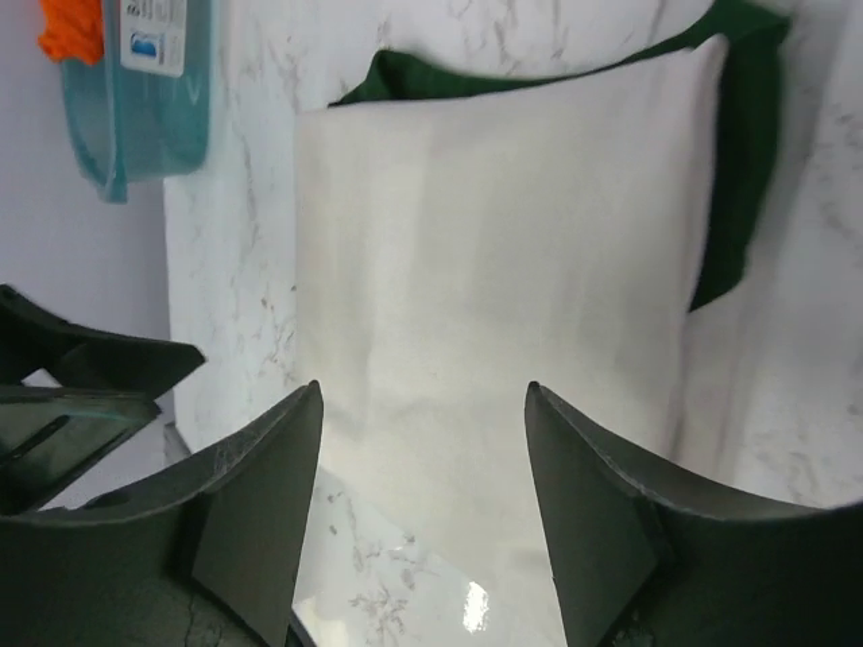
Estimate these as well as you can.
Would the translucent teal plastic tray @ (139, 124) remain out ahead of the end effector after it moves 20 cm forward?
Yes.
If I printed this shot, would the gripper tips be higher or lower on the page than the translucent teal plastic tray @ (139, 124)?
Lower.
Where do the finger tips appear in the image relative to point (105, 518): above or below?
Above.
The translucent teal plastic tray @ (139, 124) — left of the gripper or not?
Yes.
